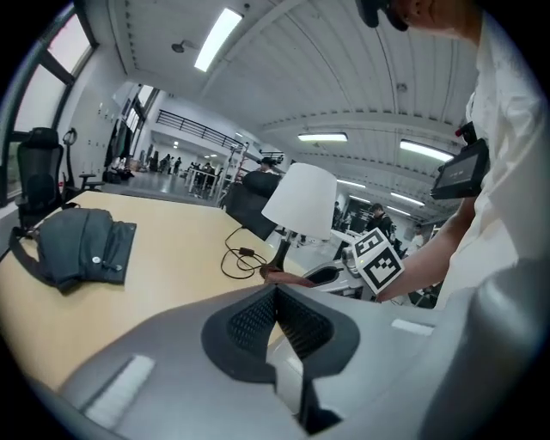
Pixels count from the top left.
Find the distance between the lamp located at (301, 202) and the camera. 31.4 centimeters.
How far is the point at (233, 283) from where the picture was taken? 33.5 centimeters.
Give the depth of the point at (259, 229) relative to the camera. 84.3 centimeters.
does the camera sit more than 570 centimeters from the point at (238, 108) No.
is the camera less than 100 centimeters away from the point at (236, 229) Yes.
